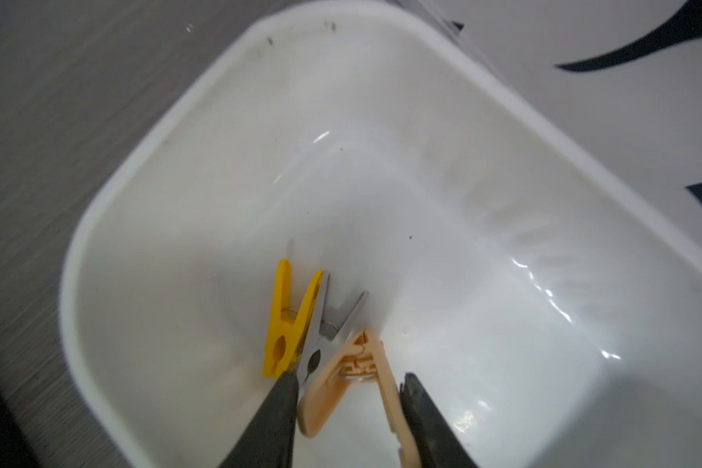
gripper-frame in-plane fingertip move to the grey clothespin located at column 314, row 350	left: 22 mm, then down: 22 mm
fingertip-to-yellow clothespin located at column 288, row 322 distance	55 mm
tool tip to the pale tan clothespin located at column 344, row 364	28 mm
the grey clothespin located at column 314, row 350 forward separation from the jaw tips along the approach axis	33 mm
